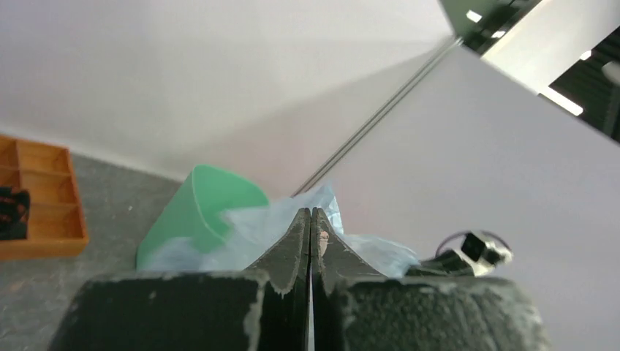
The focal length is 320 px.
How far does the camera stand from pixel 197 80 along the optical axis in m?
0.824

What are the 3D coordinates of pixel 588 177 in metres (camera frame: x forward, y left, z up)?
(0.798, -0.700, -0.002)

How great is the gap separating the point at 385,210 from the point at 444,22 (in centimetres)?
66.6

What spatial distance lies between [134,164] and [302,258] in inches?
38.09

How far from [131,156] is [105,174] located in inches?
4.14

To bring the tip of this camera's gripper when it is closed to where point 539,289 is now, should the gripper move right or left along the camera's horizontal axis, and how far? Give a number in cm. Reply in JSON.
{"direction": "right", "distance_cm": 57.2}

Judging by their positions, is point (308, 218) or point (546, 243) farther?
point (546, 243)

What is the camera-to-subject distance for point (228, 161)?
106.5 cm

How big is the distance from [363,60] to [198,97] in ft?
1.713

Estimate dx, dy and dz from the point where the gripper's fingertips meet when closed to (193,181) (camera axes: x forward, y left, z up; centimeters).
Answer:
(45.0, 22.9, 0.9)

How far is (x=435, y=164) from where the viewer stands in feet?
3.408

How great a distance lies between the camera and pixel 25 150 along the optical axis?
664mm

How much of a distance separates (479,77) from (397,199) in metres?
0.485

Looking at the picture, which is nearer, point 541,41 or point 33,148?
point 33,148

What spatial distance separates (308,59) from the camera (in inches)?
36.44

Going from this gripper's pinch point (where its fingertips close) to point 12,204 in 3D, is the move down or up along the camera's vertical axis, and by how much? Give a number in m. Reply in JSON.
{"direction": "down", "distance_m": 0.029}

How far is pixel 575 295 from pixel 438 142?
54.3 centimetres

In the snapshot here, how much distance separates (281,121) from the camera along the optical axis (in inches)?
41.10

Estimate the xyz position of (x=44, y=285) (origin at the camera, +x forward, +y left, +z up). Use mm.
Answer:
(538, 465, -188)

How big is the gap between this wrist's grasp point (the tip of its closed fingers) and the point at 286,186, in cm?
115.3

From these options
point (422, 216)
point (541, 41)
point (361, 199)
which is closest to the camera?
point (422, 216)

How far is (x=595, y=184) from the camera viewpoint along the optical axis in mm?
786

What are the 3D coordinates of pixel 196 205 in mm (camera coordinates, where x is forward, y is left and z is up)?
(572, 215, -53)

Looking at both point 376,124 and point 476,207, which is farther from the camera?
point 376,124

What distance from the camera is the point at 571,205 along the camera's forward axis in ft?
2.635

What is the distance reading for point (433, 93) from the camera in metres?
1.111

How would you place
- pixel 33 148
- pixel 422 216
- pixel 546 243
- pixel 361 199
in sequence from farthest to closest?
pixel 361 199 → pixel 422 216 → pixel 546 243 → pixel 33 148
